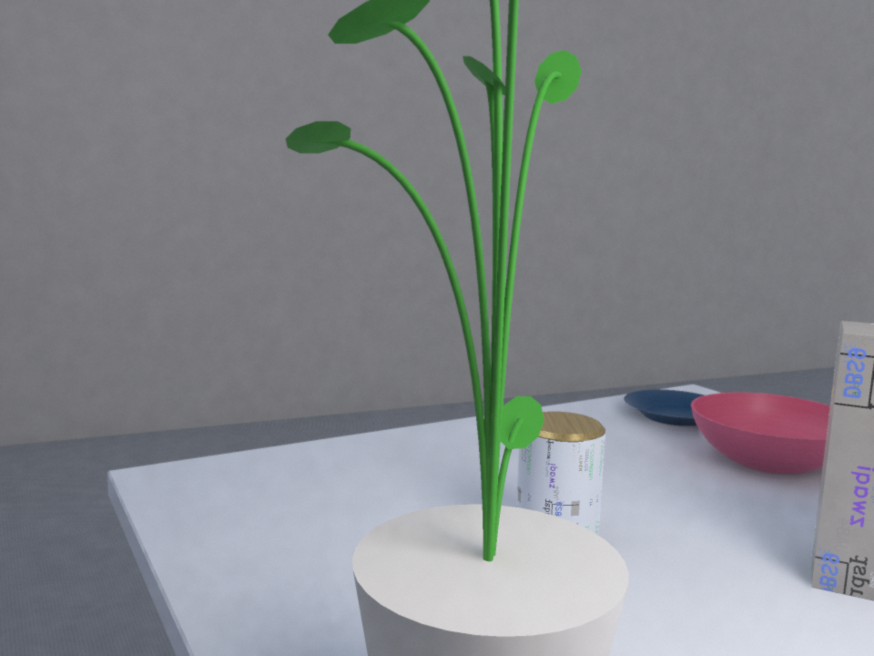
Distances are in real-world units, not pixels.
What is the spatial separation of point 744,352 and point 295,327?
2747 millimetres

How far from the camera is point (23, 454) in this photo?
10.407ft

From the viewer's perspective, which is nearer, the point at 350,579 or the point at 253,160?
the point at 350,579

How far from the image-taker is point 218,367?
11.660 feet

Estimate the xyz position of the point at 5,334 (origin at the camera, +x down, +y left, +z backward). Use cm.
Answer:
(2.7, 173.2, -319.0)

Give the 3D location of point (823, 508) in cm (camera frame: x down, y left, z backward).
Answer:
(14.3, -30.5, -62.8)

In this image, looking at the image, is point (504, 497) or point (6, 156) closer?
point (504, 497)

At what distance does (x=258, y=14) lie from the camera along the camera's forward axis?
3.351 meters

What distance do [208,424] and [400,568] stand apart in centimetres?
335.7

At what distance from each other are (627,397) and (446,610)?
81.2 centimetres

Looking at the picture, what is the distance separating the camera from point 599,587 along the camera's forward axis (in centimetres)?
38.2

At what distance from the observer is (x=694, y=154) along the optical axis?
4.377 meters

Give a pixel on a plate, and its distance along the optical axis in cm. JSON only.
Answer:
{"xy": [665, 405], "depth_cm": 114.3}

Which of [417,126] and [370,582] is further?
[417,126]

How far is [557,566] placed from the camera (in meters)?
0.402

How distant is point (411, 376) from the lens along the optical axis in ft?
12.928

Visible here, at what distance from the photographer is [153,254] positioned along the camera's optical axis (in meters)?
3.358

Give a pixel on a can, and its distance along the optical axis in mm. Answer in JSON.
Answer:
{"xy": [564, 469], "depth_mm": 664}

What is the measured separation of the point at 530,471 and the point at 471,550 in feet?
0.887
